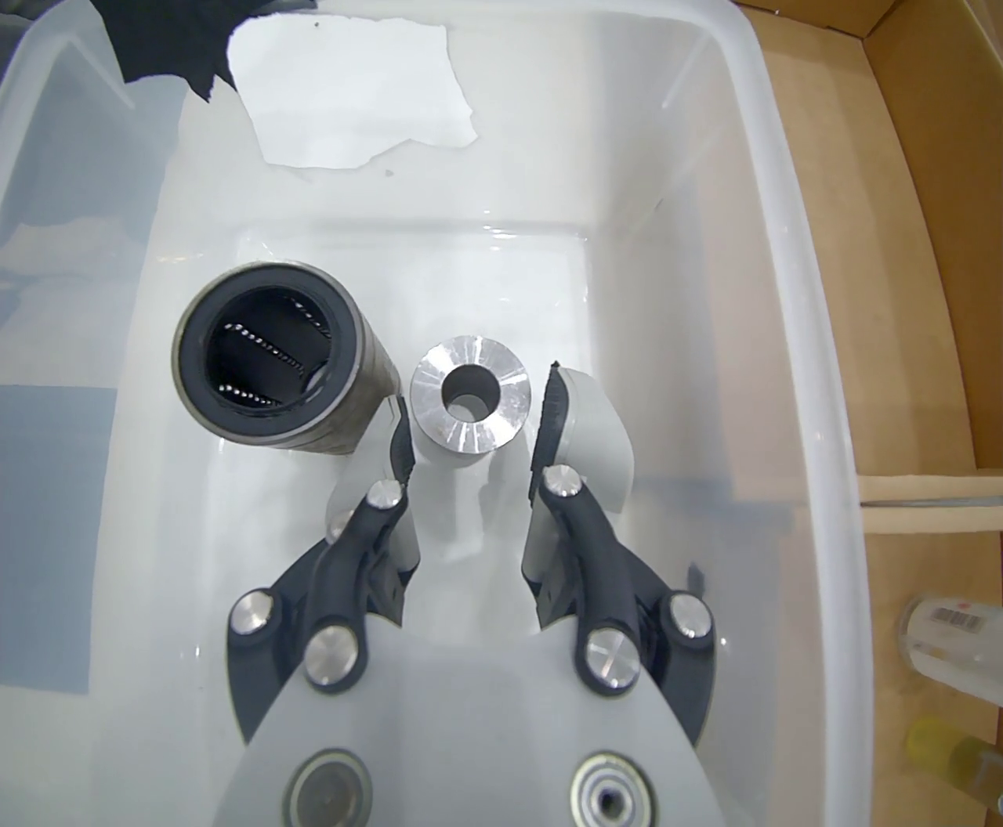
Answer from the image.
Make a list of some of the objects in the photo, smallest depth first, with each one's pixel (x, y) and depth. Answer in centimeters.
- black cloth: [187, 39]; 9.6 cm
- white paper piece: [320, 91]; 11.7 cm
- silver metal ring: [470, 395]; 14.0 cm
- clear plastic bin: [625, 208]; 15.6 cm

